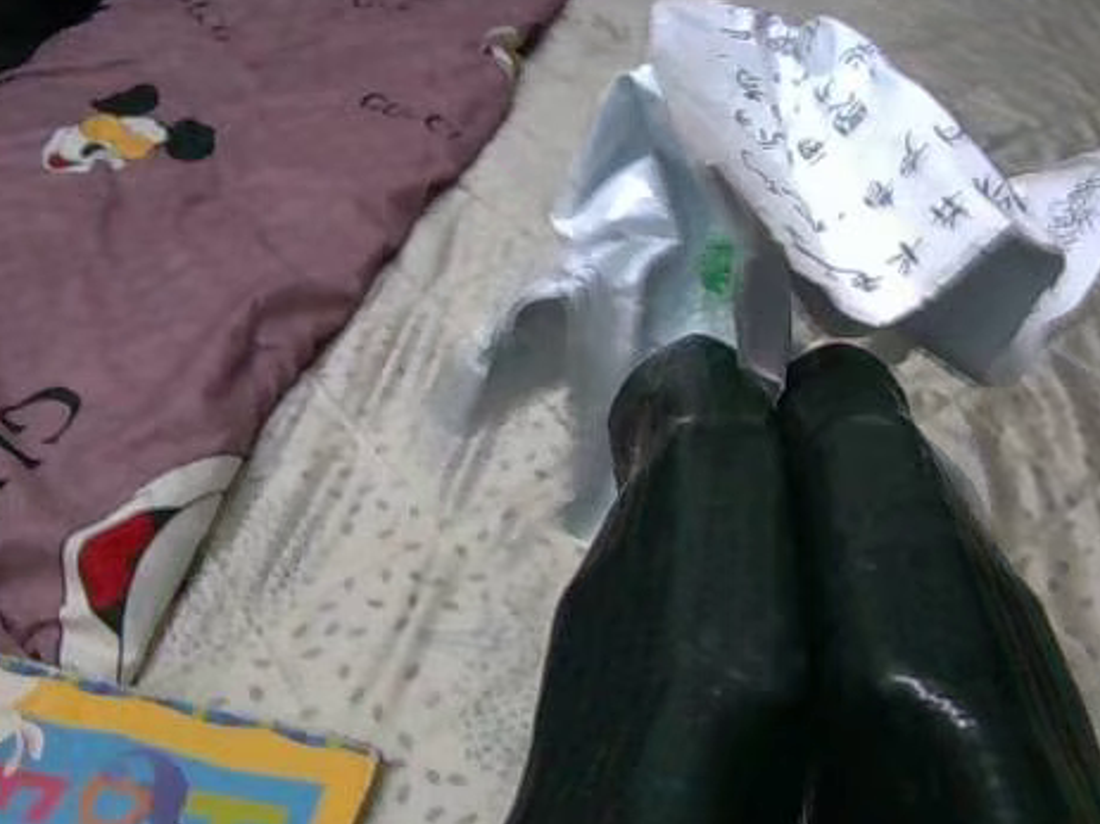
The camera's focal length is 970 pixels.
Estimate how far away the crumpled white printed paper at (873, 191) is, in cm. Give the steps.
Real size ≈ 5.6 cm
Opposite edges: (664, 105), (1094, 282)
Size in the image = √((1094 - 664)² + (282 - 105)²) = 465 px
Depth = focal length · real size / size in the image = 970 · 5.6 / 465 = 11.7 cm
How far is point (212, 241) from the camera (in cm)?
64.2
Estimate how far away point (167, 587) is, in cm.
45.2
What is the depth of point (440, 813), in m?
0.394
